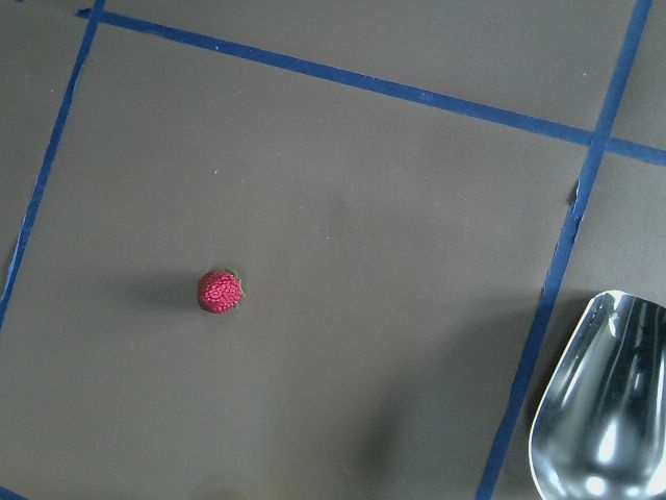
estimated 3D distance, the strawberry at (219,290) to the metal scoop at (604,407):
265 millimeters
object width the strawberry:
33 millimeters
